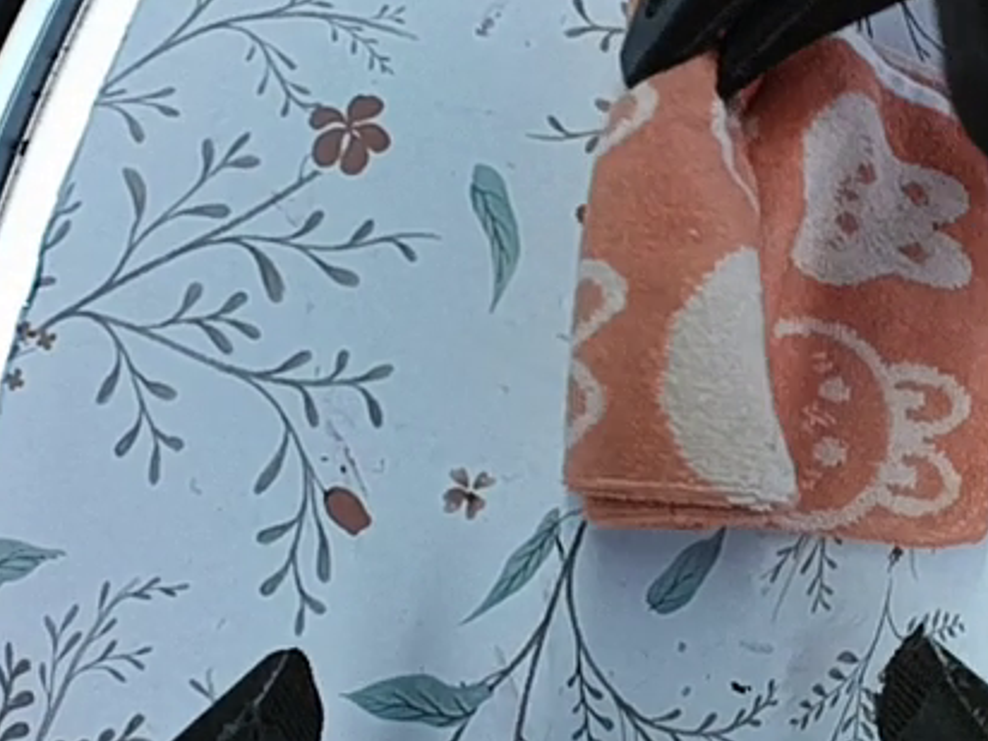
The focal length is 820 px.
Query: What distance lies between the floral cloth located at (286,394) and the tips of the gripper?
A: 2.0 cm
B: 0.9 cm
C: 4.3 cm
D: 9.3 cm
Result: D
Query: Tell me the sideways distance I'd have to cover to line up with the towel located at (814,327).
A: right: 5.2 cm
B: left: 5.2 cm
Result: A
Query: how far do the fingers have to go forward to get to the towel located at (814,327)
A: 28.1 cm
B: 17.0 cm
C: 10.2 cm
D: 6.2 cm
Result: C
